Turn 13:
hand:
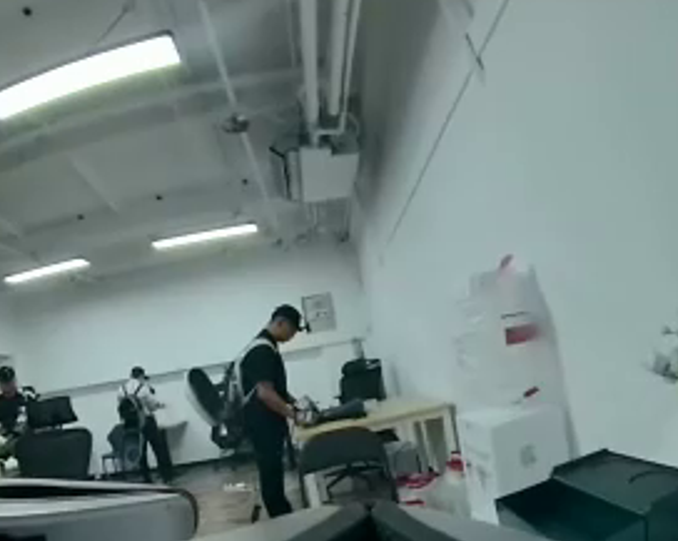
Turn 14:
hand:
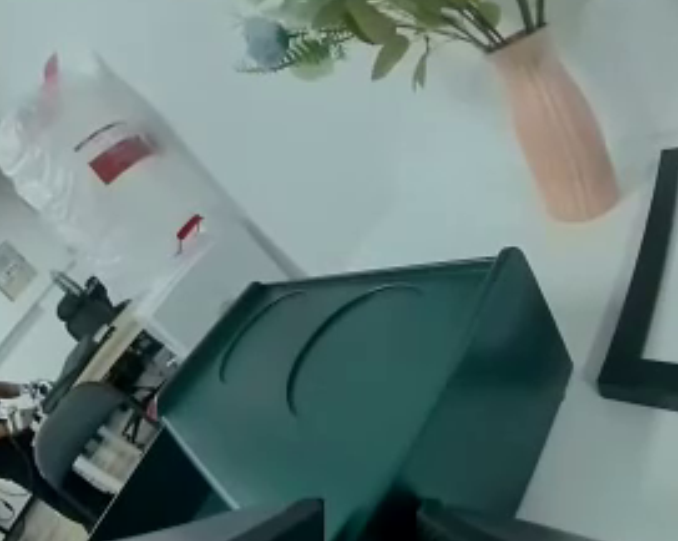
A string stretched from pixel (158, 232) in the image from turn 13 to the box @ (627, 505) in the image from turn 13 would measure 482 cm.
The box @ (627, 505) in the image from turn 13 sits 37 cm from the camera.
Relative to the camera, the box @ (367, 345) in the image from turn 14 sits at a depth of 17 cm.
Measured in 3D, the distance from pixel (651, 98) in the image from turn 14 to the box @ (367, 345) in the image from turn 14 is 30 cm.
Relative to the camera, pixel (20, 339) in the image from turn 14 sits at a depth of 349 cm.
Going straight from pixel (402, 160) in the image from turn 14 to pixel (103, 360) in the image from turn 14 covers 176 cm.
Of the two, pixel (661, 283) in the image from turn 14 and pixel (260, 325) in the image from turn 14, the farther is pixel (260, 325) in the image from turn 14.
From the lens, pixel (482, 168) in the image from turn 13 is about 147 cm away.
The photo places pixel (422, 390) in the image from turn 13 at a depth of 295 cm.
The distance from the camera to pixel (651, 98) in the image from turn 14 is 23 cm.
